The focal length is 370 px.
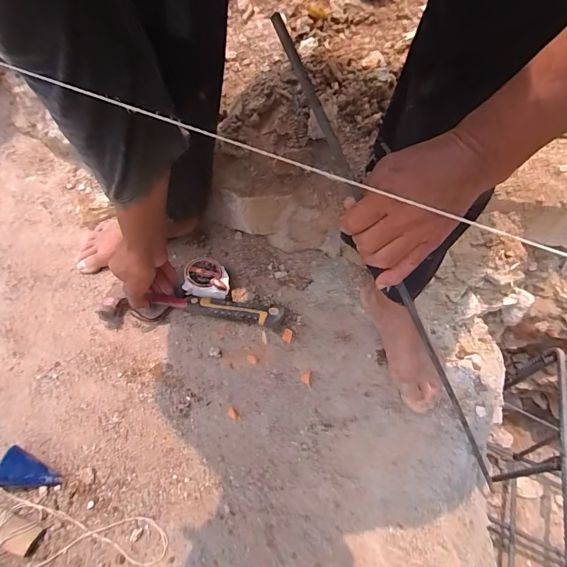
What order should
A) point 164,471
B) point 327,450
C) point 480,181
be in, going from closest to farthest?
point 480,181, point 164,471, point 327,450

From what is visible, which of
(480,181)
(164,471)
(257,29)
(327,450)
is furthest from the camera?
(257,29)

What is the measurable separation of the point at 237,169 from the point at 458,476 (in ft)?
1.784

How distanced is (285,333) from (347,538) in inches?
10.92

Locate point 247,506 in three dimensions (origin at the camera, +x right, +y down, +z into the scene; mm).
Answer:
(-44, 268, 431)

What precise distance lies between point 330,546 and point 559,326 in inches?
28.34

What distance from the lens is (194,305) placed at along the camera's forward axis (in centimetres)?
56.3

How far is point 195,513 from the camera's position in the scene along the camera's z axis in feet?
1.350

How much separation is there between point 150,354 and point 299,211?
1.066 ft

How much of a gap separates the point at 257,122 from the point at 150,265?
0.284m

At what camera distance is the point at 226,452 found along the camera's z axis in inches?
18.20

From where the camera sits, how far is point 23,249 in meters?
0.621

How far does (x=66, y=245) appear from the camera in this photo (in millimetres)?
636

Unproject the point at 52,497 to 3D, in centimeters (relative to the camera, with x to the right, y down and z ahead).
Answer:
(-26.6, 24.6, 40.0)

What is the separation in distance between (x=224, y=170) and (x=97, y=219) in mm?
269

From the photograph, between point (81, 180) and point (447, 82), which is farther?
point (81, 180)

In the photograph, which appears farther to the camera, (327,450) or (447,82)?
(327,450)

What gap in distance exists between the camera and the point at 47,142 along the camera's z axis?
74.7cm

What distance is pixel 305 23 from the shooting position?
25.29 inches

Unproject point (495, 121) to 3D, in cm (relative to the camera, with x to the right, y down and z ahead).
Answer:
(16.2, -12.4, 30.0)

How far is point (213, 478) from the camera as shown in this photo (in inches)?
17.33

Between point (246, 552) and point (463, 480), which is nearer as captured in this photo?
point (246, 552)

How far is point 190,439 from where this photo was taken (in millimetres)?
464
